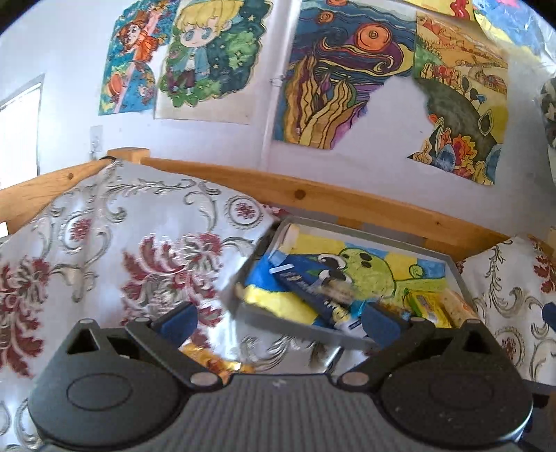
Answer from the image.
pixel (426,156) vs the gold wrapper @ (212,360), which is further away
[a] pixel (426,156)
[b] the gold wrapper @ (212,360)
[a]
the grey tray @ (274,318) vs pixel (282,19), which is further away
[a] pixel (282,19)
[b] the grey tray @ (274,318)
[a]
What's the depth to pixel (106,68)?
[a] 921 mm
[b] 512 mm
[b]
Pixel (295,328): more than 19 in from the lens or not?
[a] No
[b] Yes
[a]
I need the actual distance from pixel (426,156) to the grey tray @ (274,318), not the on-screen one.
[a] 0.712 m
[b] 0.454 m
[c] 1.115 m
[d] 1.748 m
[b]
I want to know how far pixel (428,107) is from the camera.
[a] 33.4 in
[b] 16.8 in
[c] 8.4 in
[b]
